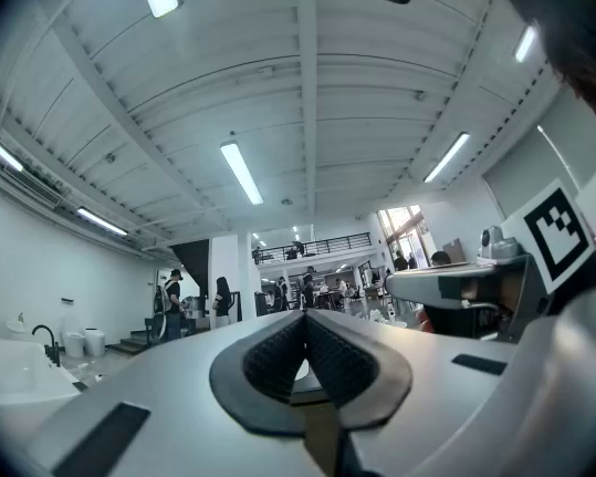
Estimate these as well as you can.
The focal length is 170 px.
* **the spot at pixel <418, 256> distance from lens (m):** 4.69
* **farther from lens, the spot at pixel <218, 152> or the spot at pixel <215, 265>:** spot at pixel <215, 265>
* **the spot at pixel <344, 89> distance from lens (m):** 1.26
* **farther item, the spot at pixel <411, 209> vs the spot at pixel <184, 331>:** spot at pixel <411, 209>
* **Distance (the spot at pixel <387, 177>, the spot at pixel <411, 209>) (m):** 2.63
